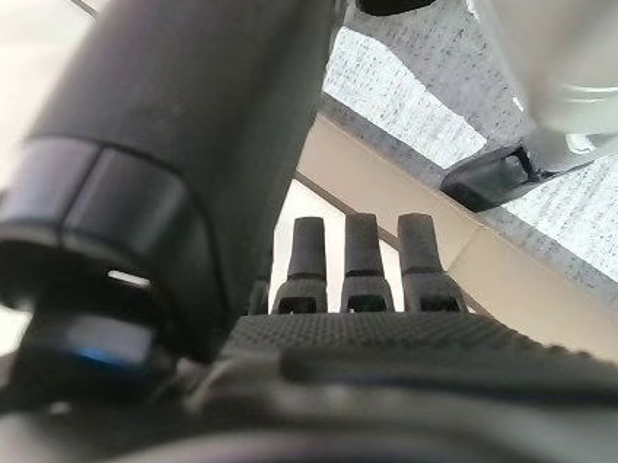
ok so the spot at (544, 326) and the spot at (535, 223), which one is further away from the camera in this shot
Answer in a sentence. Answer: The spot at (535, 223) is deeper.
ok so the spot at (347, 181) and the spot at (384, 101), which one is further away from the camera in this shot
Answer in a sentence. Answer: The spot at (384, 101) is deeper.
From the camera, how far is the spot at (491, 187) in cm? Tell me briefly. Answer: About 63 cm.
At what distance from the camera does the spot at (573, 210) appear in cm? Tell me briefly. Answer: Somewhere near 63 cm.
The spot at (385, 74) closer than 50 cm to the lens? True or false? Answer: False
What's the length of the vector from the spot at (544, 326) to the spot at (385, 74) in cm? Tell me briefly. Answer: Looks like 45 cm.
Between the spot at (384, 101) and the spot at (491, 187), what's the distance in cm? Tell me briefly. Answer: Best guess: 22 cm.
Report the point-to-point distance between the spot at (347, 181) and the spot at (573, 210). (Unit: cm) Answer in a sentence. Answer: They're about 35 cm apart.
